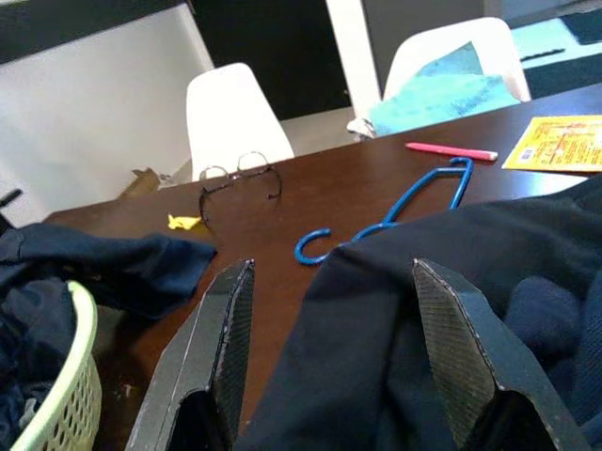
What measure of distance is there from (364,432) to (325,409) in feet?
0.076

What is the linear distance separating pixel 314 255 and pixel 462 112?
0.486 m

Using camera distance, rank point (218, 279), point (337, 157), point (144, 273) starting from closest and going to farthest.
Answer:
point (218, 279)
point (144, 273)
point (337, 157)

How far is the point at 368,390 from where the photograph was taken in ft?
0.682

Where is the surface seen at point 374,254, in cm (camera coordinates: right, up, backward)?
(4.6, -2.1, -23.0)

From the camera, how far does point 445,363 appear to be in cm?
8.7

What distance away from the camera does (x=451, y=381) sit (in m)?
0.084

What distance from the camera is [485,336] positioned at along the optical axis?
74 millimetres

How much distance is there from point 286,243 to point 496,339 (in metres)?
0.398

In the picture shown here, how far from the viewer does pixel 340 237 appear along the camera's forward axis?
440 millimetres

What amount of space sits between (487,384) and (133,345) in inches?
16.28

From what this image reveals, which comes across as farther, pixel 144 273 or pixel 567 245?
pixel 144 273

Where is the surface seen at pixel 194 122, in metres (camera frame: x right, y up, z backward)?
(-0.343, 0.320, -1.273)

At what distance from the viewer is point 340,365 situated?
0.220 meters

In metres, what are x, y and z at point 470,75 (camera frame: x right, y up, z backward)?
(0.367, 0.305, -0.812)

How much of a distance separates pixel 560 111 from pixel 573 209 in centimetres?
33.5

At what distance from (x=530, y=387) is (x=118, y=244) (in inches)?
16.11

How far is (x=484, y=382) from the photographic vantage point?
6.9 cm

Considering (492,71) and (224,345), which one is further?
(492,71)

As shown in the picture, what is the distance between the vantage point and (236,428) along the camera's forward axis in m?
0.080

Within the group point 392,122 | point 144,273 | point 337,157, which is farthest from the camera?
point 392,122

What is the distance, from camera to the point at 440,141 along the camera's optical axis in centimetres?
53.8

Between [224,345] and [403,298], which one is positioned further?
[403,298]
